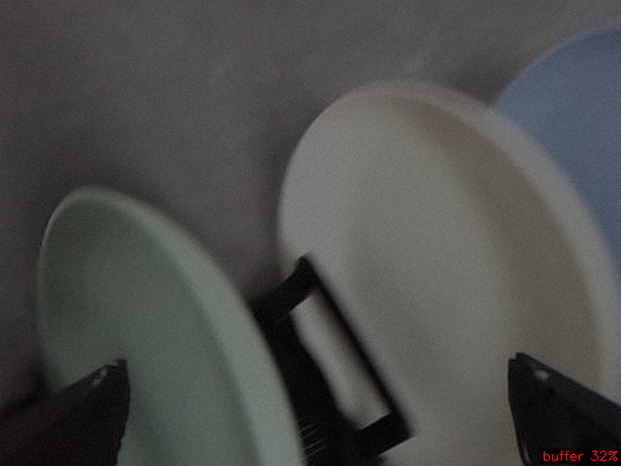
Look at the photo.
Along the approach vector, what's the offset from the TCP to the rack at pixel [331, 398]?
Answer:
7.2 in
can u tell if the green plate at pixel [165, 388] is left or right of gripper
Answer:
left
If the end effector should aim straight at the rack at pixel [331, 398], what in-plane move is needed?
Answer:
0.2 in to the right and 4.9 in down
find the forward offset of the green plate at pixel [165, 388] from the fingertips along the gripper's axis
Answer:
4.5 in
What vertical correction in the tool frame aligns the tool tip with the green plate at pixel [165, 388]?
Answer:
3.0 in down
